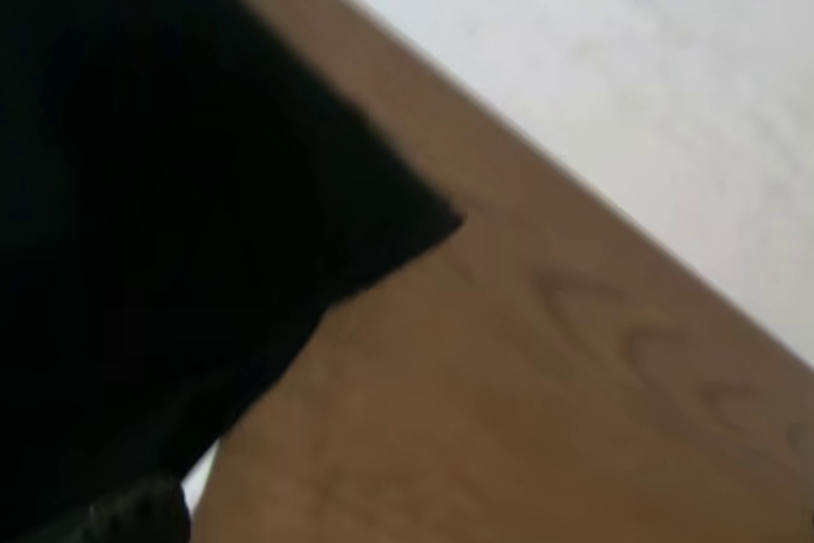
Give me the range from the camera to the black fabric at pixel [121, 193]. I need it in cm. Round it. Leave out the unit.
23
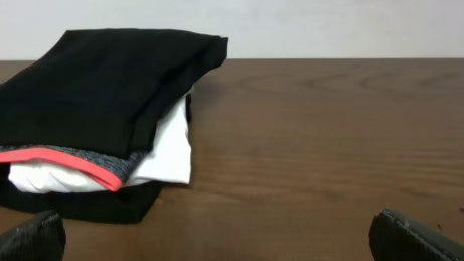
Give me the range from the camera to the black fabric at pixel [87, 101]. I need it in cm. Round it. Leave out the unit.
29
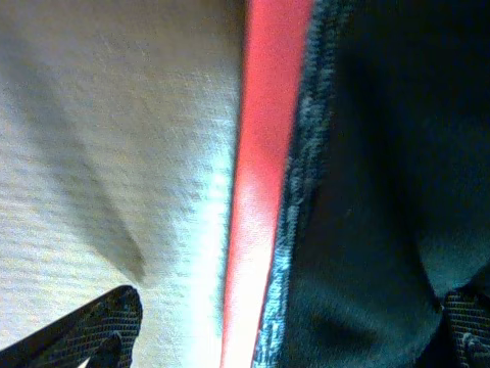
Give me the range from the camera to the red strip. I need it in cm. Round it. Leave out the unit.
6
